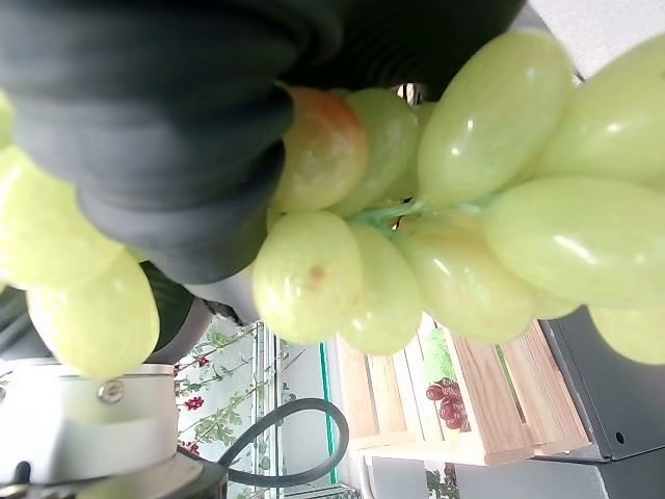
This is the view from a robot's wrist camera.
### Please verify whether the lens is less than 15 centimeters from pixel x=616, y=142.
Yes

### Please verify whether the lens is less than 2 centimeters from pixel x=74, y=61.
No

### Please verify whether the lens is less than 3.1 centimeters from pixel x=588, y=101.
No

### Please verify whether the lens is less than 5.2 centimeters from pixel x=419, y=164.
No

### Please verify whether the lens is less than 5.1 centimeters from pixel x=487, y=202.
No

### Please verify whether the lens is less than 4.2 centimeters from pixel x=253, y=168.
No

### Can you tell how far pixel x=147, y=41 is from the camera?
~4.1 centimeters

